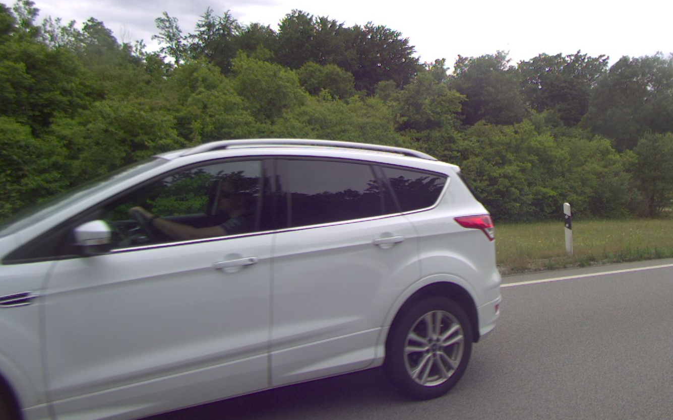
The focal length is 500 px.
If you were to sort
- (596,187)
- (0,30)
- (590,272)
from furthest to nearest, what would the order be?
(596,187) > (0,30) > (590,272)

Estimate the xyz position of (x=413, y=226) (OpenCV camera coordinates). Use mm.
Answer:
(518, 107, 3301)

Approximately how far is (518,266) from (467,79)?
6156 centimetres

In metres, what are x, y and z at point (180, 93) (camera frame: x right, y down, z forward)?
(-5.58, -4.07, 18.42)

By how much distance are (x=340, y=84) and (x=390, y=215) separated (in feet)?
178

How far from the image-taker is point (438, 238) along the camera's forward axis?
11.2 feet

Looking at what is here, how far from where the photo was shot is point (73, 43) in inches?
880

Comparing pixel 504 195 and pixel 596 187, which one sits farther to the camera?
pixel 596 187

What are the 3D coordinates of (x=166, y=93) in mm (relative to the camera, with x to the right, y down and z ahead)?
(-5780, -3865, 17554)

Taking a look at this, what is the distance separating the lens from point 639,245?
9.62 meters

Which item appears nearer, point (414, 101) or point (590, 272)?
point (590, 272)

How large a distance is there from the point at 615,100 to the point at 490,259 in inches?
2262

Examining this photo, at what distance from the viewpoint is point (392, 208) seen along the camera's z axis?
3.84 metres

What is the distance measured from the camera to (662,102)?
161 ft

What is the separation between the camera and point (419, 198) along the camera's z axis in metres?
3.44

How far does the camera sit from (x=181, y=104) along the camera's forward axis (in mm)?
16294

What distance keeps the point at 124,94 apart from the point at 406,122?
1233 centimetres

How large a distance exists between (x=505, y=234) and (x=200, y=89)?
16.3 metres

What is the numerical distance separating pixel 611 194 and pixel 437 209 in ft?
88.2

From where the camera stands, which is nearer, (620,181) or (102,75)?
(102,75)

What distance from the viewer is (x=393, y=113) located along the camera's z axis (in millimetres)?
22740

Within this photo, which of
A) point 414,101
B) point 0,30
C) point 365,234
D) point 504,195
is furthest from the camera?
point 414,101

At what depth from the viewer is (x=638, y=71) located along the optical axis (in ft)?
167
